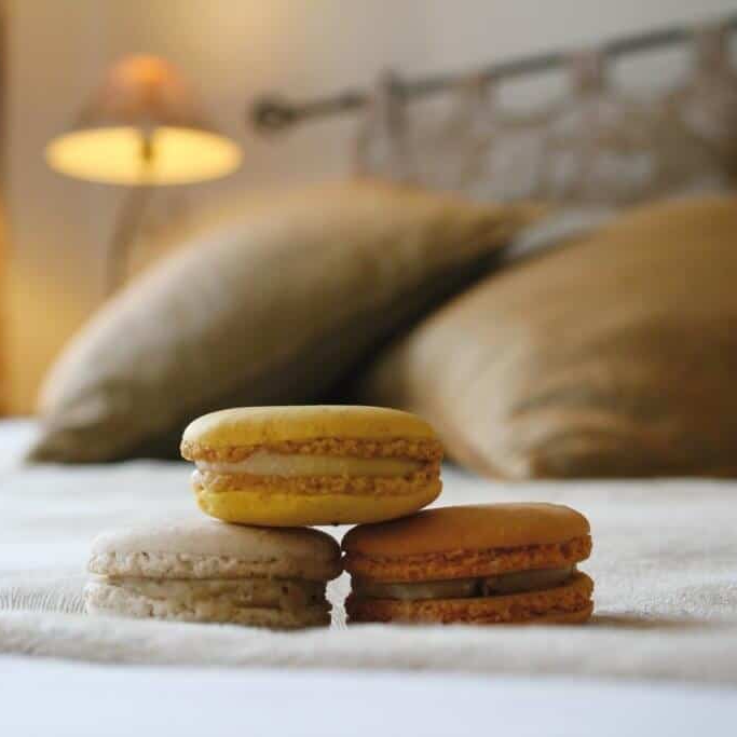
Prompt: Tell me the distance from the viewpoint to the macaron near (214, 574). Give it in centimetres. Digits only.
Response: 29.3

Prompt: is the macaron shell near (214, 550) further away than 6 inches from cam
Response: Yes.

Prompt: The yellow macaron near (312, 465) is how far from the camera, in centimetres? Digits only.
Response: 29.7

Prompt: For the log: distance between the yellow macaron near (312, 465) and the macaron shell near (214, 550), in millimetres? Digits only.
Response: 23

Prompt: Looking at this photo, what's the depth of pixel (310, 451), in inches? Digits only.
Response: 11.7

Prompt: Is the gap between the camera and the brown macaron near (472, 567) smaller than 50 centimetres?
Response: Yes.

